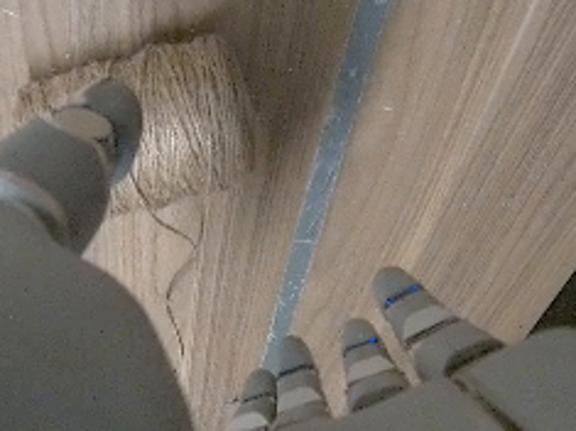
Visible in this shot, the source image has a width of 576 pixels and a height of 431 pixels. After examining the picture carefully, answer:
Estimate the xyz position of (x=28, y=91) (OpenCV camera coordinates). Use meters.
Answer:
(-0.121, -0.052, 0.248)

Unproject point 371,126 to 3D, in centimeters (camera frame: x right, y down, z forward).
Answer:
(4.9, -4.9, 36.0)

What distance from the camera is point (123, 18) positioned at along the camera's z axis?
0.904ft

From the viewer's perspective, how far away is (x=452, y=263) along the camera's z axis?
0.462 meters

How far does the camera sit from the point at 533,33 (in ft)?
1.177

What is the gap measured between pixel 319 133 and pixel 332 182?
0.037m

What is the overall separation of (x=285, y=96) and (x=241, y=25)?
0.156 ft

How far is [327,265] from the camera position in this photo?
16.55 inches

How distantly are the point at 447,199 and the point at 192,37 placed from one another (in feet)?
0.720

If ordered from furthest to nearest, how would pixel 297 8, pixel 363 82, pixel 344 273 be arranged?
1. pixel 344 273
2. pixel 363 82
3. pixel 297 8

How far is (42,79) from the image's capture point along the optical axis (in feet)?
0.842

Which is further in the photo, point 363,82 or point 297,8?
point 363,82

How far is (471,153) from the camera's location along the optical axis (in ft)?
1.311

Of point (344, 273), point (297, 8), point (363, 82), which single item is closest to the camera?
point (297, 8)

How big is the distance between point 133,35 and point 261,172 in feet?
0.364

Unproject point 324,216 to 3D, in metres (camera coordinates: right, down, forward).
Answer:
(0.024, 0.003, 0.392)

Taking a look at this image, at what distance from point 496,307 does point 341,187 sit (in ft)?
0.736

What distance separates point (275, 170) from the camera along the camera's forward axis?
1.171ft

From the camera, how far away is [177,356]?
0.431 m

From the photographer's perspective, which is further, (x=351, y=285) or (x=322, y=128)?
(x=351, y=285)

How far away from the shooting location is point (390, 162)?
1.257ft

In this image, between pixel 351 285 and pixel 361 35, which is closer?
pixel 361 35

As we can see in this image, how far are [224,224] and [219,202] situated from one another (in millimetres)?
18
